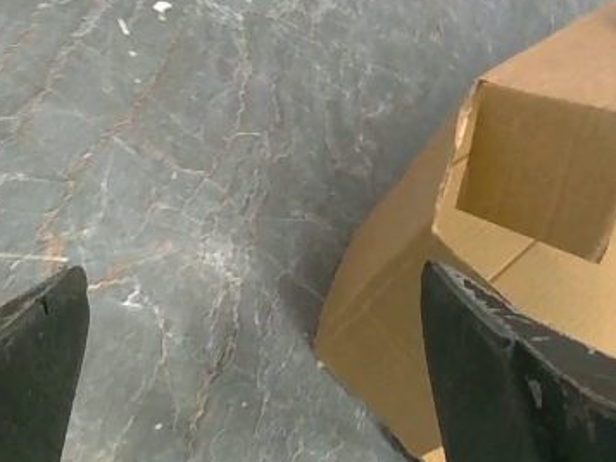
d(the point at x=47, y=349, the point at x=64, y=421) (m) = 0.020
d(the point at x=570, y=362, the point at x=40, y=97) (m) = 0.191
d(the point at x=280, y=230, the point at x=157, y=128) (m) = 0.059
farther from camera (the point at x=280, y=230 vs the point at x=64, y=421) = point at x=280, y=230
